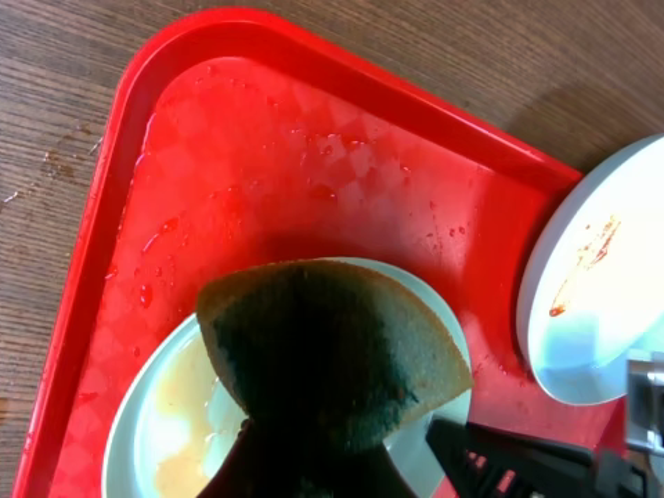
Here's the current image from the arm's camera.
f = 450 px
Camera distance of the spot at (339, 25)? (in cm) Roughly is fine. Roughly 19cm.
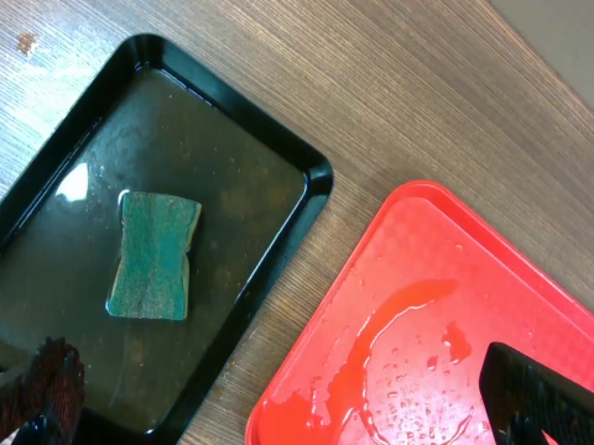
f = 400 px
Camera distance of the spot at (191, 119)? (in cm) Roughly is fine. Roughly 32cm.
